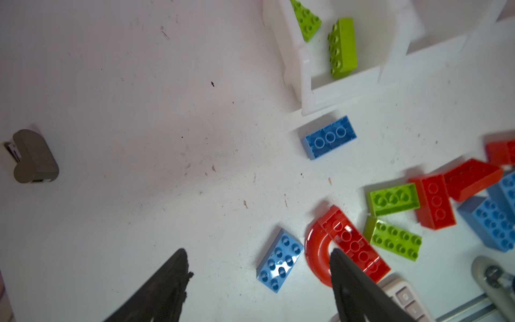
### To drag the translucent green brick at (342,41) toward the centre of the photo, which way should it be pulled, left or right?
left

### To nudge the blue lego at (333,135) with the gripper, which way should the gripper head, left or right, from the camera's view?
right

